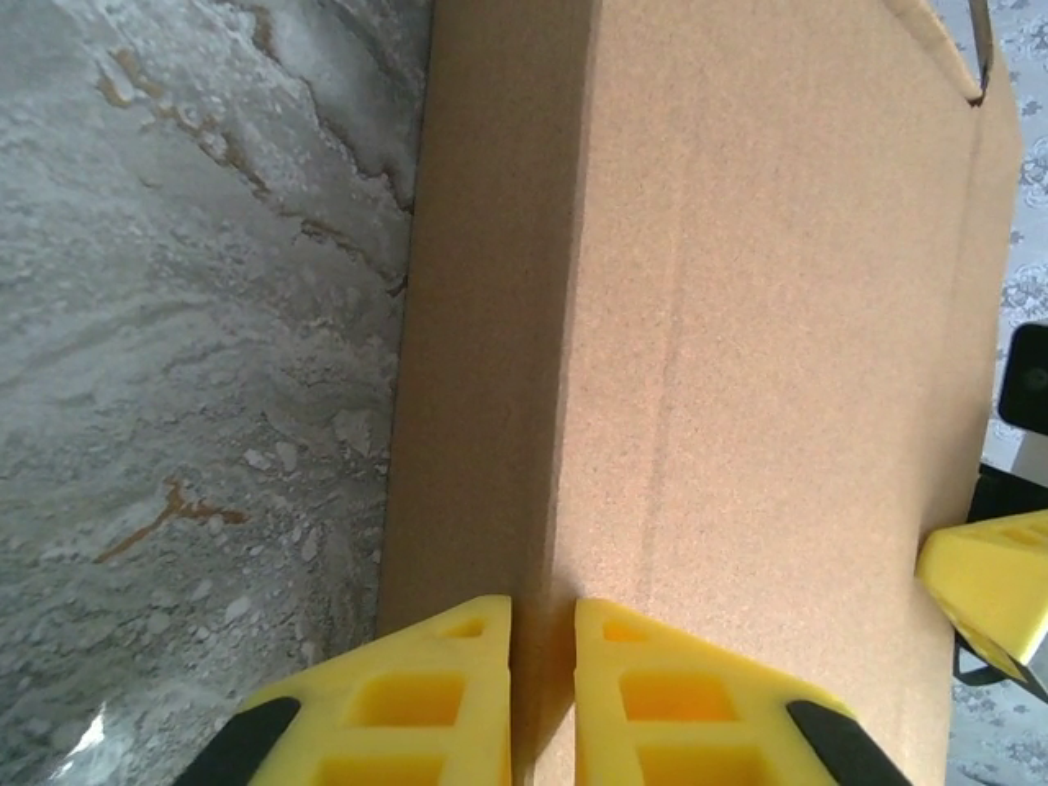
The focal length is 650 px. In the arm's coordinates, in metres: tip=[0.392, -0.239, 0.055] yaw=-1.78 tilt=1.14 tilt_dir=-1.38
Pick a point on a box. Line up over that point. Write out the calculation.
Box: pixel (711, 236)
Going straight down, the gripper lands at: (324, 585)
Error right in the picture: about 0.044 m
Error up in the picture: about 0.062 m
Picture right, in the arm's axes = (cos(yaw), sin(yaw)) = (cos(-1.78), sin(-1.78)) = (-0.208, -0.978)
Picture up, in the arm's axes = (-sin(yaw), cos(yaw)) = (0.978, -0.208)
Move = error right * picture right + error up * picture up = 0.044 * (-0.208, -0.978) + 0.062 * (0.978, -0.208) = (0.051, -0.056) m
Goal = tip + move = (0.392, -0.239) + (0.051, -0.056) = (0.443, -0.295) m
Distance to move = sqrt(0.051^2 + (-0.056)^2) = 0.076 m
Lined up before moving (within 0.02 m)? 0.076 >= 0.02, so no
